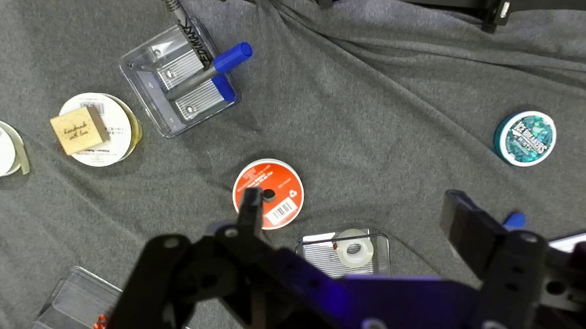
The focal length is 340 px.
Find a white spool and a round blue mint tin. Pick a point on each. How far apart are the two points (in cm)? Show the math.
White spool: pixel (357, 259), depth ≈ 50.9 cm
Round blue mint tin: pixel (525, 134), depth ≈ 48.0 cm
Gap in the image plane ≈ 30.1 cm
Depth gap = 50.9 − 48.0 = 2.9 cm
Straight-line distance = √(gap in the image plane² + depth gap²) = √(30.1² + 2.9²) = 30.2 cm
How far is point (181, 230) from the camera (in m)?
0.50
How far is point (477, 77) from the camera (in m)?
0.48
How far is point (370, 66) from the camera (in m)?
0.47
